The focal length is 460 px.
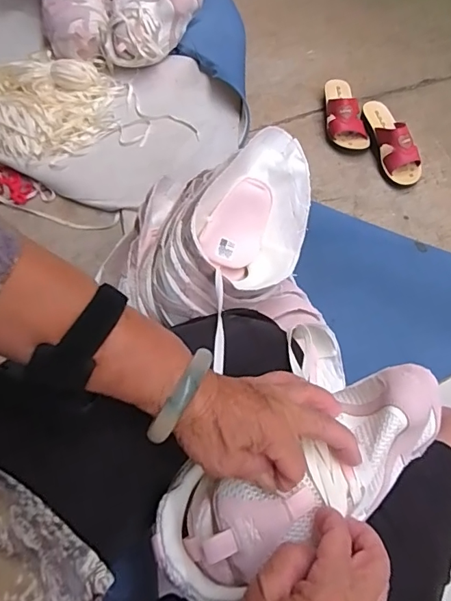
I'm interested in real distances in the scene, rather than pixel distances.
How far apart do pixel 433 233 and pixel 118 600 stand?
74.7 centimetres

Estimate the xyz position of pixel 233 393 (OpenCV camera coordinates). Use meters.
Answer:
(0.008, 0.061, 0.338)

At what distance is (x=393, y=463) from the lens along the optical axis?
402mm

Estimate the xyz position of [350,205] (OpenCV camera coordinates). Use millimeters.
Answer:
(257, -197, 908)

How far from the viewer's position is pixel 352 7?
3.888 feet

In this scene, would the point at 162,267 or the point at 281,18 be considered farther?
the point at 281,18

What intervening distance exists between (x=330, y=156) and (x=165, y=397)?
0.787 meters

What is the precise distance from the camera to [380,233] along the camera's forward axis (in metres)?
0.789

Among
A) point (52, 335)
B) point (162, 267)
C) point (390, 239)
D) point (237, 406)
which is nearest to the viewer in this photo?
point (52, 335)

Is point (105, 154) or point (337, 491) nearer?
point (337, 491)

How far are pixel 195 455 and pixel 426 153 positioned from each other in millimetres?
875

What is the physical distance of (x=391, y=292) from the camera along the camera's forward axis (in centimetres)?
74.4

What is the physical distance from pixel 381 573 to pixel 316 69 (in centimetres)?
109.7

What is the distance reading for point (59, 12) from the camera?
3.329 ft

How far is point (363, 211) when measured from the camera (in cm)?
89.9

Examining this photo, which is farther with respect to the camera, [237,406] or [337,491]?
[337,491]

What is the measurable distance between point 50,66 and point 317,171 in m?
0.653

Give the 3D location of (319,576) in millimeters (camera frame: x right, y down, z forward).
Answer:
(57, 156, 298)

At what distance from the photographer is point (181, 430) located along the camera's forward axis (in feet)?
1.081

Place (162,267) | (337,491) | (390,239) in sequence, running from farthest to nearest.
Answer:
(390,239), (162,267), (337,491)

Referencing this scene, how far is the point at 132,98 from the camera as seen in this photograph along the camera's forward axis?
1066 mm

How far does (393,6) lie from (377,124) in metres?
0.575

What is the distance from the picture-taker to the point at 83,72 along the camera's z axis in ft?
3.441
